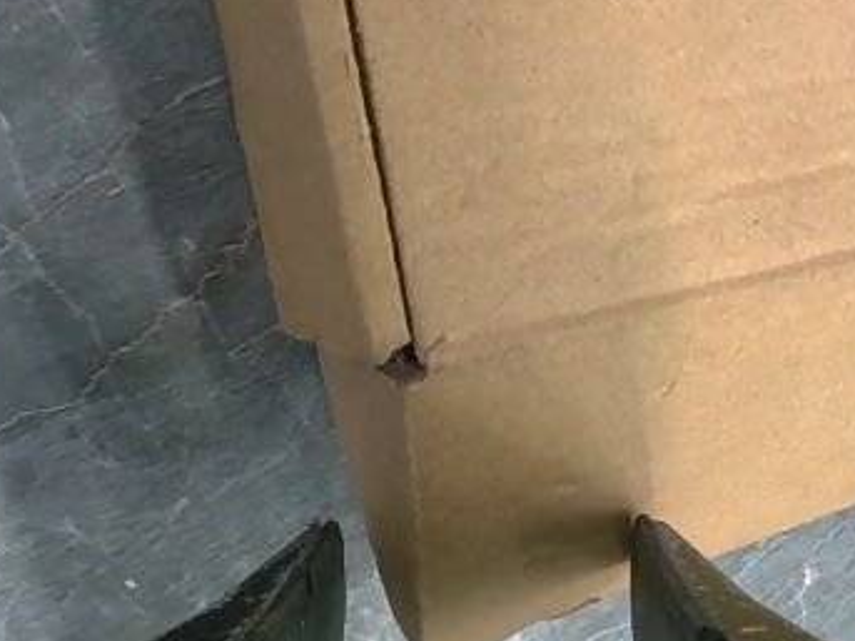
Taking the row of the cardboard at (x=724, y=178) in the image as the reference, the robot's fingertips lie below it.
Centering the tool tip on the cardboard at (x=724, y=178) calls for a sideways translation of 3.3cm to the right.
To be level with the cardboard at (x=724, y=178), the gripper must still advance 2.8cm.
